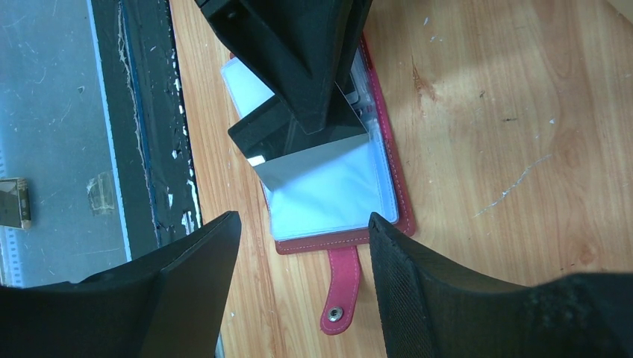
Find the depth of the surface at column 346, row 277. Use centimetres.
Estimated at 20.8 centimetres.
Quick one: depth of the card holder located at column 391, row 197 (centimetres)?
Roughly 18.2 centimetres from the viewpoint.
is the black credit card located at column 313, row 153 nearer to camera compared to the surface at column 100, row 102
yes
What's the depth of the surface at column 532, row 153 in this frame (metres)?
It's 0.155 metres away.
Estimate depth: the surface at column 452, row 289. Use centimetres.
6.2 centimetres.
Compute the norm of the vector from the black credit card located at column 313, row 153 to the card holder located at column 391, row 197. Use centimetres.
Around 5.7 centimetres, point to point.
